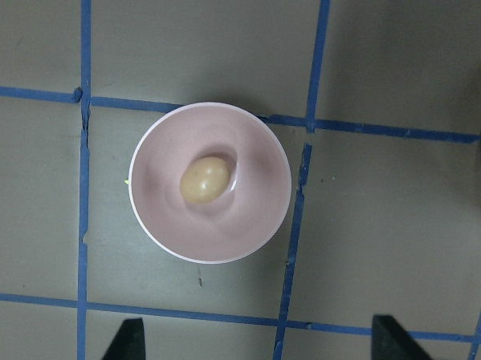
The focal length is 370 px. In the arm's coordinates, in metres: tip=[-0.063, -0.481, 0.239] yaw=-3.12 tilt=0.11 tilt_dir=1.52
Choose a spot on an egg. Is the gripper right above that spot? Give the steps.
Egg: at (205, 180)
Spot straight below the gripper: (239, 198)
Error right in the image ≈ -0.037 m
Error up in the image ≈ 0.023 m
Image right, in the arm's axes = (cos(yaw), sin(yaw)) = (cos(-3.12), sin(-3.12)) = (-1.000, -0.022)
Image up, in the arm's axes = (-sin(yaw), cos(yaw)) = (0.022, -1.000)
Move = error right × image right + error up × image up = -0.037 × (-1.000, -0.022) + 0.023 × (0.022, -1.000) = (0.038, -0.022) m
New position = tip + move = (-0.063, -0.481) + (0.038, -0.022) = (-0.025, -0.503) m
Length of the move = √(0.038² + (-0.022)²) = 0.044 m
Lined up (within 0.02 m)? 0.044 ≥ 0.02, so no
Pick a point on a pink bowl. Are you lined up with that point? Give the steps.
Pink bowl: at (218, 232)
Spot straight below the gripper: (239, 198)
Error right in the image ≈ -0.024 m
Error up in the image ≈ -0.033 m
Image right, in the arm's axes = (cos(yaw), sin(yaw)) = (cos(-3.12), sin(-3.12)) = (-1.000, -0.022)
Image up, in the arm's axes = (-sin(yaw), cos(yaw)) = (0.022, -1.000)
Move = error right × image right + error up × image up = -0.024 × (-1.000, -0.022) + (-0.033) × (0.022, -1.000) = (0.023, 0.034) m
New position = tip + move = (-0.063, -0.481) + (0.023, 0.034) = (-0.040, -0.447) m
Length of the move = √(0.023² + 0.034²) = 0.041 m
Lined up (within 0.02 m)? 0.041 ≥ 0.02, so no
